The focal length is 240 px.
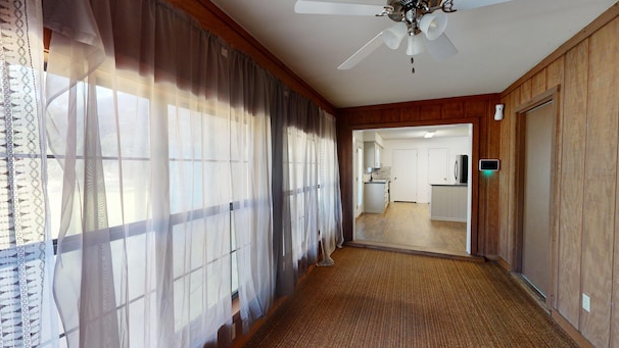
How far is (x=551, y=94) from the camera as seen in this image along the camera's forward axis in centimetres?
224

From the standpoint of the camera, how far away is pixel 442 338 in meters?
1.93

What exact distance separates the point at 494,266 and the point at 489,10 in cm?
316

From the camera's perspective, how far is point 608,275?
159 centimetres

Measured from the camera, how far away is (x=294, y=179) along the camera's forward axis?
8.18ft

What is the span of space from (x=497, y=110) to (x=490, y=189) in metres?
1.11

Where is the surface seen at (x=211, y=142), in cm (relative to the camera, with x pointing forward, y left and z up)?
(141, 58, 19)

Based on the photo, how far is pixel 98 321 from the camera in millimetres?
874

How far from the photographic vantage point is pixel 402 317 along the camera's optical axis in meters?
2.18

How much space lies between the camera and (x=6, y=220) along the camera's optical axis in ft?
2.22

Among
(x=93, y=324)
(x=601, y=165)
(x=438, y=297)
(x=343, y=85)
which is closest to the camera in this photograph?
(x=93, y=324)

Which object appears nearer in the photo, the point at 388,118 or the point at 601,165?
the point at 601,165

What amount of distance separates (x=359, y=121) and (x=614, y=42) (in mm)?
2797

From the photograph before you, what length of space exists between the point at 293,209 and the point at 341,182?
1910 millimetres

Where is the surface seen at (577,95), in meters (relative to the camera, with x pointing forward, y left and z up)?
(1.90, -2.15, 0.63)

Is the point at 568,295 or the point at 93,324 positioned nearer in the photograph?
the point at 93,324

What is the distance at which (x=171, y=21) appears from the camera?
1.18 metres

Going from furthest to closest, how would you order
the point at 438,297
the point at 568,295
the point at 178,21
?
the point at 438,297 > the point at 568,295 > the point at 178,21

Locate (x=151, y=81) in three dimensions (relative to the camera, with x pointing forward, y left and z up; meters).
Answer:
(1.08, 0.72, 0.43)

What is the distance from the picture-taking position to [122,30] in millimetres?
972

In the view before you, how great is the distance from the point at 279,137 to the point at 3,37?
1631 mm

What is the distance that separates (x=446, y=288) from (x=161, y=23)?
134 inches

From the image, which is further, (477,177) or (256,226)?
(477,177)
